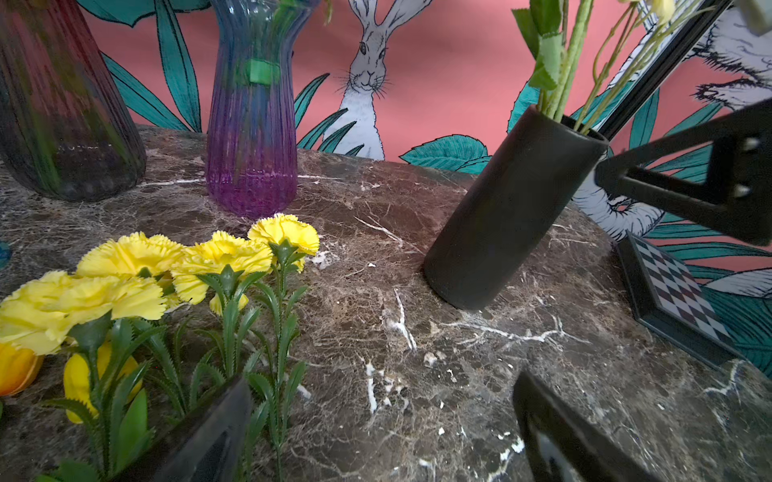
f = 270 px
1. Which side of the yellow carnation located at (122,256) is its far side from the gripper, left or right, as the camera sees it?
Left.
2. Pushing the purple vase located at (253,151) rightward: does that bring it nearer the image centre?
Yes.
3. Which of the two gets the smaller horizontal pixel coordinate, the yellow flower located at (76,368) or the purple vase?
The yellow flower.
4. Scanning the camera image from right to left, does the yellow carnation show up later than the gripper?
Yes.
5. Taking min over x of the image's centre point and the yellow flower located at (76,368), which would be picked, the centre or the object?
The object.
